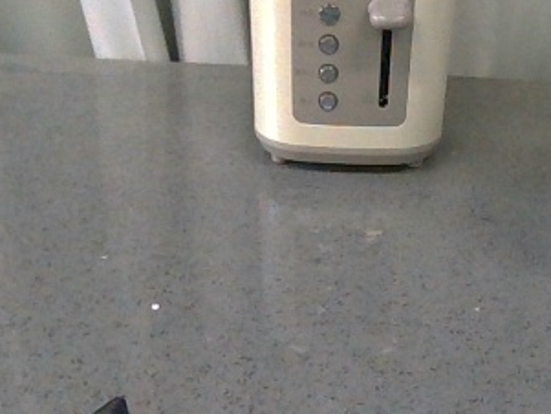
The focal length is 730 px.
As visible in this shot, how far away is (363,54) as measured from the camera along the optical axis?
20.96 inches

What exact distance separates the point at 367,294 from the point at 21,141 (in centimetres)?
37.2

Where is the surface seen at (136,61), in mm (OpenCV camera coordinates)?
(-152, -160, 856)

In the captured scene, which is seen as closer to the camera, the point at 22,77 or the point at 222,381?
the point at 222,381

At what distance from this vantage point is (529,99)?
29.63 inches

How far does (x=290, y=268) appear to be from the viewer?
1.546 ft

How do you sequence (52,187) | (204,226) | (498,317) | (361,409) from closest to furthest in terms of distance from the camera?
(361,409)
(498,317)
(204,226)
(52,187)

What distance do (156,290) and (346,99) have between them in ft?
0.672

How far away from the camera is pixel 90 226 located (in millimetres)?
529

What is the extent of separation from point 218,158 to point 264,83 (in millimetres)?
93

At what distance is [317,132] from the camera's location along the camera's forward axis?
0.565 metres

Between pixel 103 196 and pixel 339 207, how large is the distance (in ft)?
0.582

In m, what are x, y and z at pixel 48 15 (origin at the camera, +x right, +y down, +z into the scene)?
(-0.244, -0.206, 0.851)

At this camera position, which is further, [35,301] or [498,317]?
[35,301]

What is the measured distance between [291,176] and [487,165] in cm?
16.6

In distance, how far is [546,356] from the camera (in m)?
0.381

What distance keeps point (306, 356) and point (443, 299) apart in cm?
9.9

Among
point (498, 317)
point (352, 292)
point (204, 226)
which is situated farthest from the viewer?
point (204, 226)

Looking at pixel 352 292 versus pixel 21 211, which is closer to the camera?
pixel 352 292

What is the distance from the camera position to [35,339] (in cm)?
41.6

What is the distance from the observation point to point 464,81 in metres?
0.804

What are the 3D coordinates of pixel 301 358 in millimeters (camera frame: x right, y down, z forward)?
(14, 81, 390)

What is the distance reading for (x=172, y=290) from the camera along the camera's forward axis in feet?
1.489
